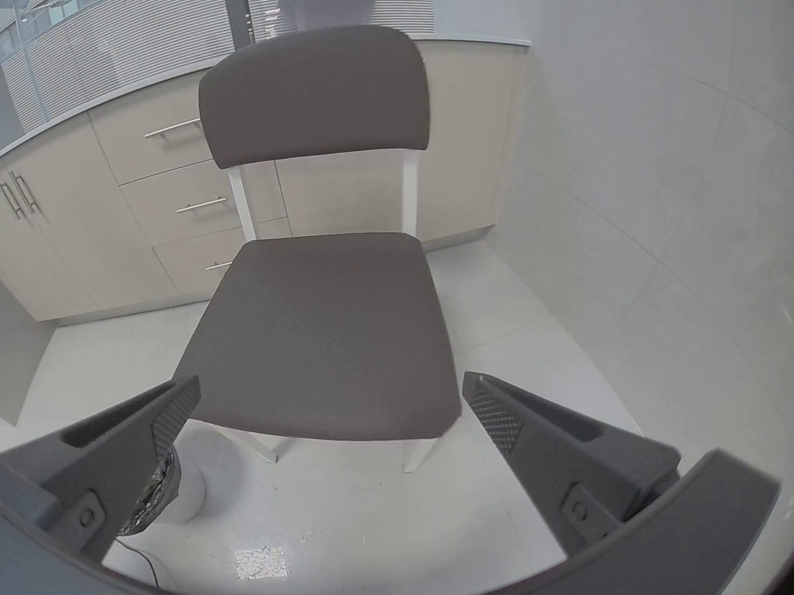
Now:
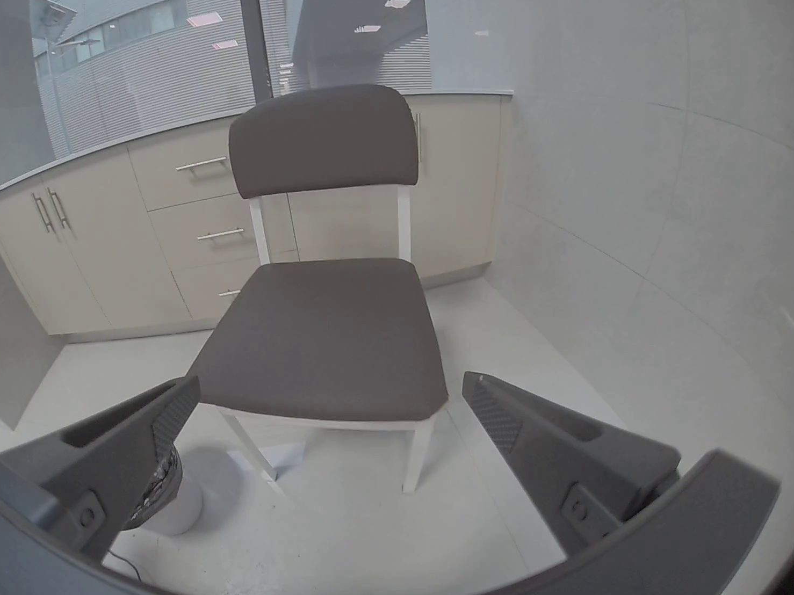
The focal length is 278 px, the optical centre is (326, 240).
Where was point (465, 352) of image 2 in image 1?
[467, 322]
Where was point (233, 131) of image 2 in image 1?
[203, 87]
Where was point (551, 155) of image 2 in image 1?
[569, 117]
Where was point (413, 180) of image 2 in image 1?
[422, 145]
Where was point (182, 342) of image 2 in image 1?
[174, 317]
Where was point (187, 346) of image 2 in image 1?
[180, 321]
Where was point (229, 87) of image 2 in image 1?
[211, 36]
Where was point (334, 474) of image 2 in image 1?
[335, 455]
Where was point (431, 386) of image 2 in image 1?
[445, 399]
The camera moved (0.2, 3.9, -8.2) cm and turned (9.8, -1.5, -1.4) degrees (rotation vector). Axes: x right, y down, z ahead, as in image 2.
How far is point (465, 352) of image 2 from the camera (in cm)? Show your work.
Same point in image 1: (467, 322)
Lens distortion: too large to triangulate
Depth ≈ 84.3 cm
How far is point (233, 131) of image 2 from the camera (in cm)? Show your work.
Same point in image 1: (203, 87)
Lens distortion: too large to triangulate
Depth ≈ 55.0 cm
